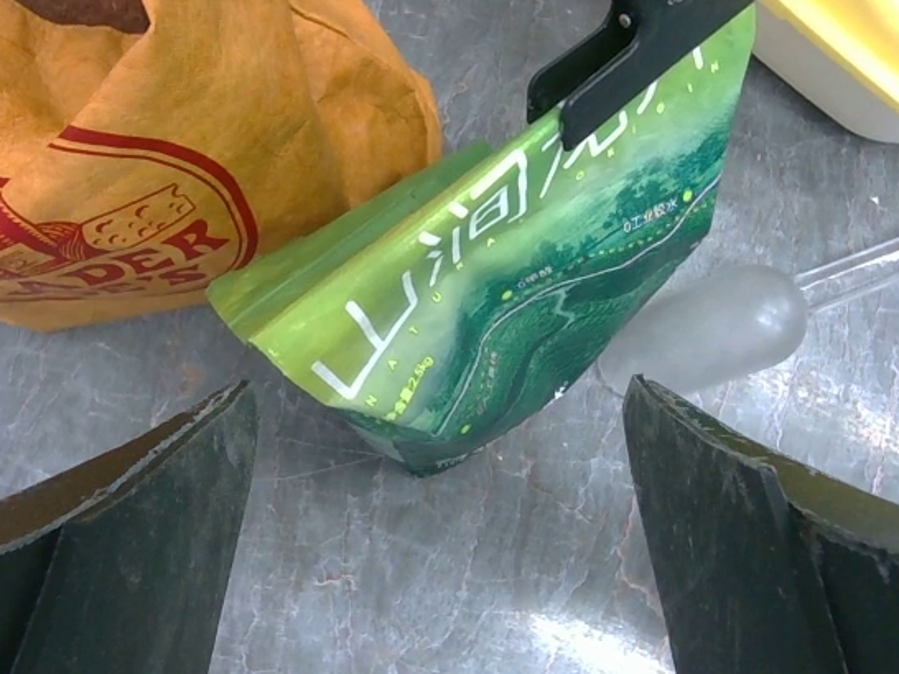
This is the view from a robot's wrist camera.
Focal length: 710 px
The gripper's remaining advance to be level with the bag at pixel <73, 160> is 99 mm.
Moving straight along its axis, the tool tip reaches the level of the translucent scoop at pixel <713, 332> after 159 mm.
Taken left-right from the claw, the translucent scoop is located 147 mm right.
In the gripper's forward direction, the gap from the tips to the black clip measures 126 mm.
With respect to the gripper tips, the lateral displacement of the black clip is 66 mm right.
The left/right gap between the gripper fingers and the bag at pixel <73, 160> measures 117 mm left.
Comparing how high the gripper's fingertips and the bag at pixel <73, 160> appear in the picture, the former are lower.
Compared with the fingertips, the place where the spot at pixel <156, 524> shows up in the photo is lower.
